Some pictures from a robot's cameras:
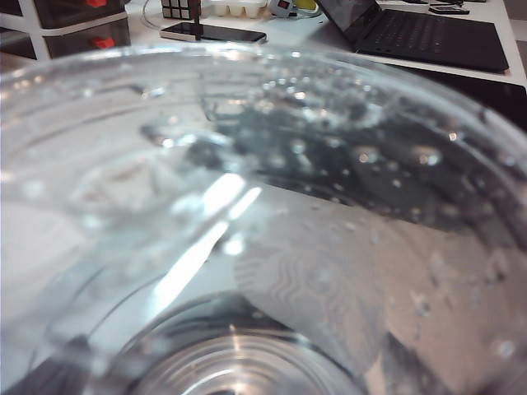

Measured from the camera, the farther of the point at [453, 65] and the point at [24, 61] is the point at [453, 65].
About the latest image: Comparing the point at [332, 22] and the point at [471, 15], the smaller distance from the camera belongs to the point at [332, 22].
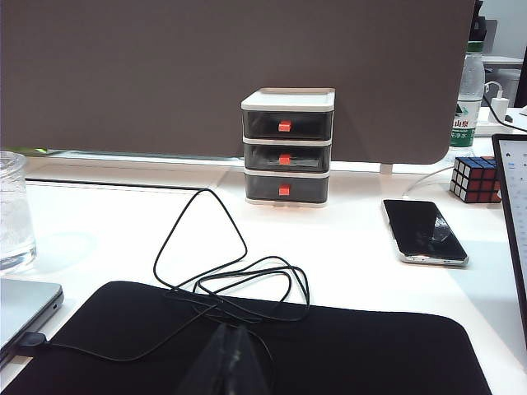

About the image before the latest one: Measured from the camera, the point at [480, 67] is 532 millimeters away.
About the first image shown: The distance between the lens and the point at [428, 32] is 654 millimeters.
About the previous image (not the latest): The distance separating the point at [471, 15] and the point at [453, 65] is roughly 419 millimeters.
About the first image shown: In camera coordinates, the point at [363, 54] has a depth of 573 millimeters.
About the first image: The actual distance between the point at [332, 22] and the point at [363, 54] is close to 68 millimeters.
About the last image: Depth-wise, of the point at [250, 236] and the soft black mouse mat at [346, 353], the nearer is the soft black mouse mat at [346, 353].
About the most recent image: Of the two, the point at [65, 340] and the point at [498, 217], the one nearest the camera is the point at [65, 340].
